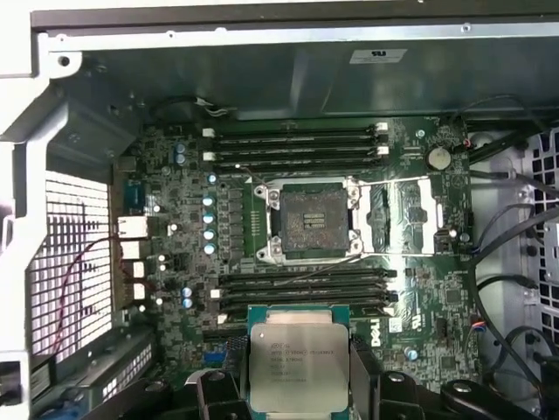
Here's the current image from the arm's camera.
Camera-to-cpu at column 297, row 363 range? 149 mm
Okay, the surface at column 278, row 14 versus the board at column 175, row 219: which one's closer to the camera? the surface at column 278, row 14
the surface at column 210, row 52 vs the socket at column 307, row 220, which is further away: the socket at column 307, row 220
